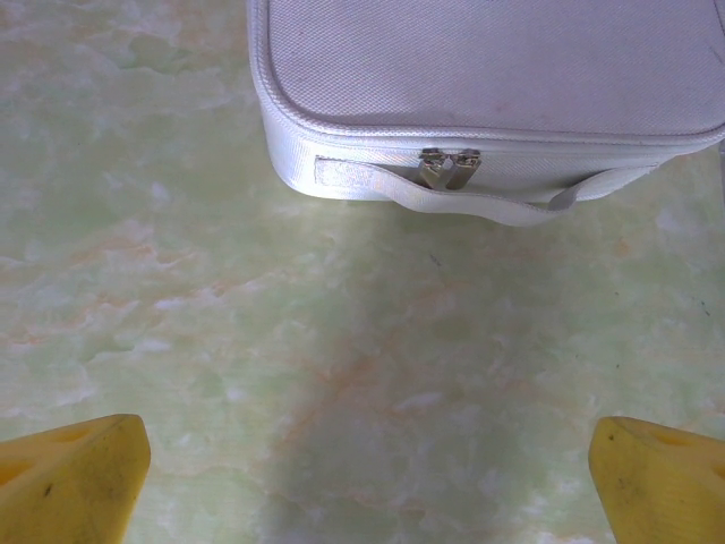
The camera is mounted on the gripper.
| deeper object, the surface at [610, 241] vs the surface at [235, 451] | the surface at [610, 241] |
| the surface at [205, 166] minus the surface at [384, 59] depth | 74 millimetres |
| depth to the surface at [58, 376] | 247 millimetres |
| the surface at [14, 128] camera distance | 275 millimetres |
| the surface at [218, 241] camera distance | 274 millimetres |
